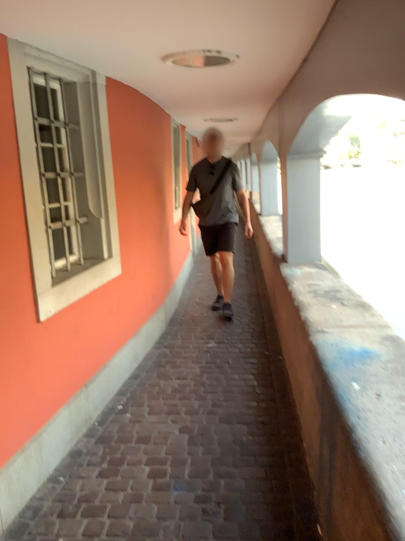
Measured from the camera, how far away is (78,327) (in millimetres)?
2642

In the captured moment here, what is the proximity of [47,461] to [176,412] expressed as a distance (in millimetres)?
795

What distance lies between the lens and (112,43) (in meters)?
2.07

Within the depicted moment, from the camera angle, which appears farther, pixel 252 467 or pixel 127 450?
pixel 127 450

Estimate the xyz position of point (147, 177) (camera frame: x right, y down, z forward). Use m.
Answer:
(-0.44, -0.74, 3.81)

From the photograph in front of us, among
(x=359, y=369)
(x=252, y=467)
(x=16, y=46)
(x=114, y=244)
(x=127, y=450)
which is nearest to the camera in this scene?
(x=359, y=369)

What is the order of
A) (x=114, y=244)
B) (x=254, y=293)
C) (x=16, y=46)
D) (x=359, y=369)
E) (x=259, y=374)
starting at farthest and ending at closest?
(x=254, y=293) → (x=259, y=374) → (x=114, y=244) → (x=16, y=46) → (x=359, y=369)

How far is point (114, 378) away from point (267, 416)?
102cm

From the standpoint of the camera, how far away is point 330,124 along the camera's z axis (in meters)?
2.83

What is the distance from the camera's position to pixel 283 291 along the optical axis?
3.37m

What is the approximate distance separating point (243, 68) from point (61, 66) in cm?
97

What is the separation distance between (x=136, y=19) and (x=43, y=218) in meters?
1.03

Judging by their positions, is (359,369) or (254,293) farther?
(254,293)

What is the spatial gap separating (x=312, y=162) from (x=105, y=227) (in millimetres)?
1689

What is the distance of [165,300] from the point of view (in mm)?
4481

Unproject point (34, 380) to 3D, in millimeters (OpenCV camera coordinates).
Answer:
(-777, 509, 2201)

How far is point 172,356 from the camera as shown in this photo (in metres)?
3.63

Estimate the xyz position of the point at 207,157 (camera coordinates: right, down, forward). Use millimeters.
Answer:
(50, -1050, 4435)

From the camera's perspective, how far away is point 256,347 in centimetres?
378

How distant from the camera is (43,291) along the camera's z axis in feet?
7.39

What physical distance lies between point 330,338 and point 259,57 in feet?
4.61

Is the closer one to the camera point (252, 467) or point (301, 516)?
point (301, 516)

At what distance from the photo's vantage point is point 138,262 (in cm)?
363
